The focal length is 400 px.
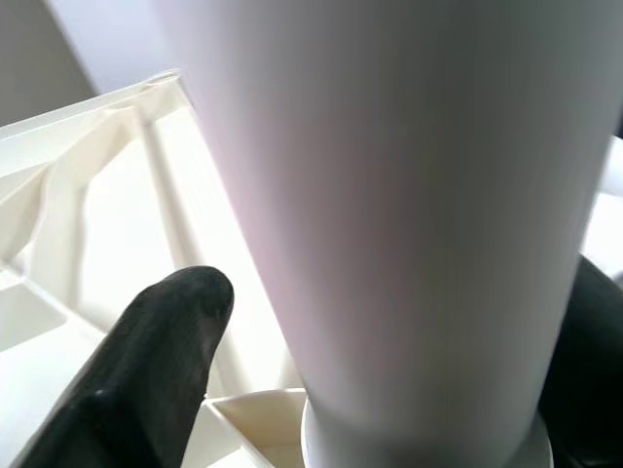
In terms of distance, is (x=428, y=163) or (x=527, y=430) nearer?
(x=428, y=163)

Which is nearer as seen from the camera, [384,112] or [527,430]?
[384,112]

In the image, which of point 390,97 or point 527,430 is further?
point 527,430

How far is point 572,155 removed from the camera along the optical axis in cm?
4.7

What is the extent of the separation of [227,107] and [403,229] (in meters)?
0.025

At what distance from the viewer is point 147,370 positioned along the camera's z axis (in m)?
0.060

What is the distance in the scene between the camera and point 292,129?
0.043 metres

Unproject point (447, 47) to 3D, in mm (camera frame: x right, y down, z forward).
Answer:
(13, -17, 37)

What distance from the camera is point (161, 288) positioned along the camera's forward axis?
0.255 ft

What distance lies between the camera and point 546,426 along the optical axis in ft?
0.204

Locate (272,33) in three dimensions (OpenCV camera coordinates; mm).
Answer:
(-4, -20, 40)

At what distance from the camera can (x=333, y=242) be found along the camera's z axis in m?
0.048

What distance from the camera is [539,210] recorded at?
1.87 inches

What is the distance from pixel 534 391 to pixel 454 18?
0.182 feet

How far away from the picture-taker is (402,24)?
37 millimetres

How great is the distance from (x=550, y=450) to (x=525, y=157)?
48mm

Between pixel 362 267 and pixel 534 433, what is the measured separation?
0.142ft

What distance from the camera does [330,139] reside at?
1.65 inches

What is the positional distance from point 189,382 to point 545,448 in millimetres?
59

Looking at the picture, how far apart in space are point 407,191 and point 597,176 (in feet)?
0.098

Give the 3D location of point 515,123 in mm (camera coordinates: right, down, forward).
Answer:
(21, -11, 41)
